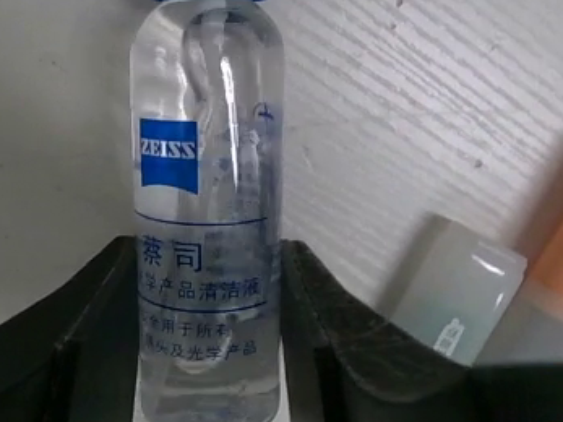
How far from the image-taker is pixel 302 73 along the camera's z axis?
14.7cm

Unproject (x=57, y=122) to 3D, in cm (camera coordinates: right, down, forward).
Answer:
(-5.1, -2.0, 14.0)

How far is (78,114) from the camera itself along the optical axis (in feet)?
0.461

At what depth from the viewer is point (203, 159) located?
121 mm

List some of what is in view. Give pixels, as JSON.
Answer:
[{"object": "clear spray bottle", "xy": [208, 125]}]

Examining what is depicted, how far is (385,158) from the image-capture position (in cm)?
15.6

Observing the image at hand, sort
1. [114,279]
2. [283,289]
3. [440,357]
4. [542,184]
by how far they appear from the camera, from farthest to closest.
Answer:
[542,184]
[283,289]
[114,279]
[440,357]

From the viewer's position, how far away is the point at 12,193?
142 mm

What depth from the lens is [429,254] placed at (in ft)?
0.535

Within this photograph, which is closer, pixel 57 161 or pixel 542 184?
pixel 57 161

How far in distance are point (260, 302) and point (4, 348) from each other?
6.0 centimetres

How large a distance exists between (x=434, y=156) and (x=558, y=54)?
0.039 meters

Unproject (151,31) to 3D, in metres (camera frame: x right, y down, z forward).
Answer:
(-0.025, -0.035, 0.120)

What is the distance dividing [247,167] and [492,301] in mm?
75

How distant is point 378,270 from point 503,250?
0.030 metres

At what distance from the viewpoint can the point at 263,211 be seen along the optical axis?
0.129 m

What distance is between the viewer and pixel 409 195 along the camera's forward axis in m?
0.159

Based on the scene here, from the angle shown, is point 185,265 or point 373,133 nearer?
point 185,265
